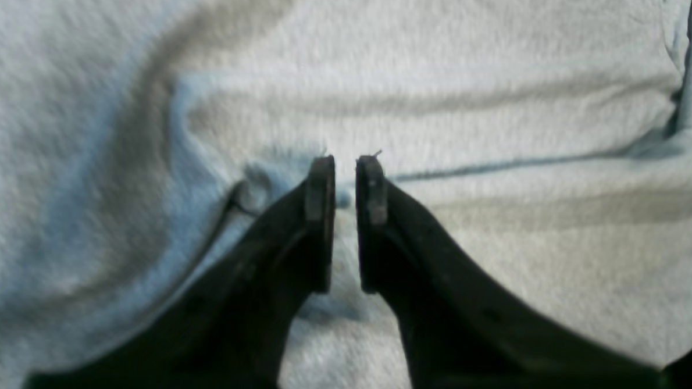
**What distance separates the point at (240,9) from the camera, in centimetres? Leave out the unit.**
13.5

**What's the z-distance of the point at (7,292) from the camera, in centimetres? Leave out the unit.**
11.6

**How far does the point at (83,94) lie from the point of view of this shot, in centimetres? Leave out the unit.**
12.2

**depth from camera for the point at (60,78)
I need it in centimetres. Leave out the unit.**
12.0

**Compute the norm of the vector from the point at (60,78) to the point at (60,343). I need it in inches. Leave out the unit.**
4.0

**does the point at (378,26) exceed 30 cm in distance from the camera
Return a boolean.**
False

